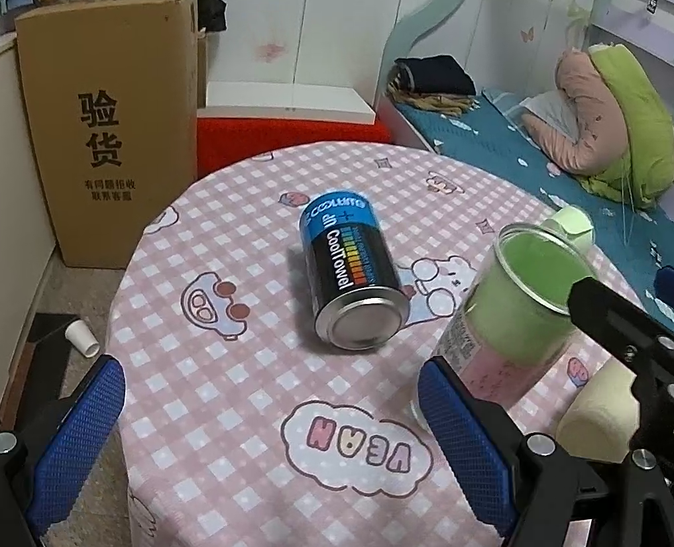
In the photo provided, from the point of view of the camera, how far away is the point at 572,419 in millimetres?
235

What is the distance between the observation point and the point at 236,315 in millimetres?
299

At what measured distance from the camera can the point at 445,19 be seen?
60.36 inches

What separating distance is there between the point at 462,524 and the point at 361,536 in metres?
0.066

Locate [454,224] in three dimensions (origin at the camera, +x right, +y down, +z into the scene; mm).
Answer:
(133, -53, 446)

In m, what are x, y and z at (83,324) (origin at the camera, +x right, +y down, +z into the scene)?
(-0.694, 0.151, 0.976)

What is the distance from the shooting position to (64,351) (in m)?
0.939

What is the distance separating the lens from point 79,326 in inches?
37.88

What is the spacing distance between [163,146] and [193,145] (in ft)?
0.532

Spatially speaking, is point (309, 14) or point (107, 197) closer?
point (107, 197)

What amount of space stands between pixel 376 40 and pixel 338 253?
5.367 ft

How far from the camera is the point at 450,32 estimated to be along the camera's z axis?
1.581m

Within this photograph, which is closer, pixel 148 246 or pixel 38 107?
pixel 148 246

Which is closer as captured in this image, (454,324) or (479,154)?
(454,324)

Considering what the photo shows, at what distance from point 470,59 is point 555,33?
56.4 cm

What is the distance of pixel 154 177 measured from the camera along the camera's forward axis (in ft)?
3.346

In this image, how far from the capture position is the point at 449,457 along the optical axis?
96 mm

